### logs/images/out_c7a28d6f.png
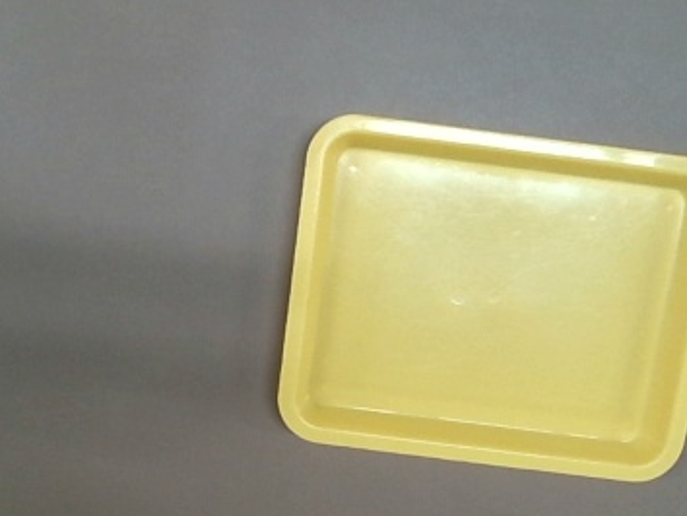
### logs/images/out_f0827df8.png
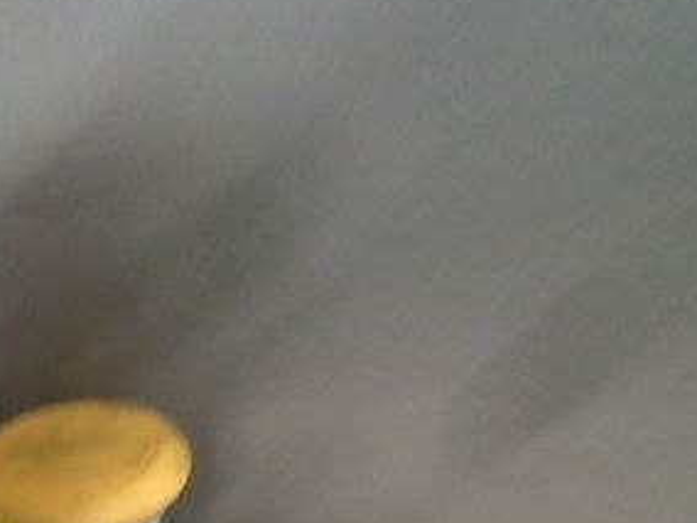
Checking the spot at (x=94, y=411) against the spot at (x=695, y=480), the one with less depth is the spot at (x=94, y=411).
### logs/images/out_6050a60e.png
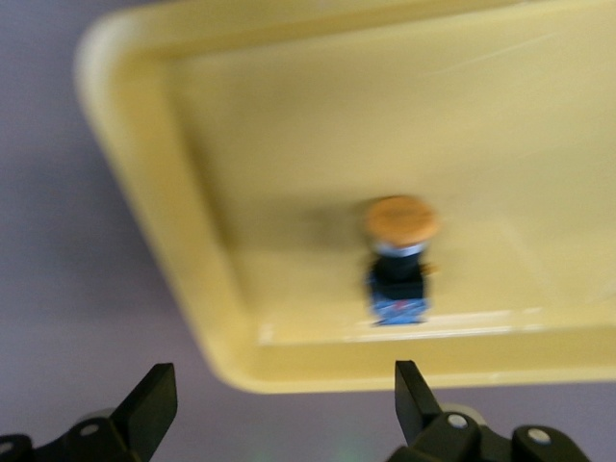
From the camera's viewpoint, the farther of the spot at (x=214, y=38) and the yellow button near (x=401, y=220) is the yellow button near (x=401, y=220).
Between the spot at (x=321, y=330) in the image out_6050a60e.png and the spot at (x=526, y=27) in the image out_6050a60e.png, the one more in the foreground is the spot at (x=526, y=27) in the image out_6050a60e.png.
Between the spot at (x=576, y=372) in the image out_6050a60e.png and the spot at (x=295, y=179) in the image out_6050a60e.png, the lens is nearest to the spot at (x=295, y=179) in the image out_6050a60e.png.
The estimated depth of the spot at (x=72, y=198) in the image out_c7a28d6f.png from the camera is 0.61 meters.
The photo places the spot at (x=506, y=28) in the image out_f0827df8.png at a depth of 0.17 meters.
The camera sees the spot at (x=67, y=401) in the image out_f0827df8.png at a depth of 0.17 meters.
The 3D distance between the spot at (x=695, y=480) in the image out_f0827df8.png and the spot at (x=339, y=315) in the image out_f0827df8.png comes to 0.09 meters.
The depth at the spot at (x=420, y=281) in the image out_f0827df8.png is 0.18 meters.
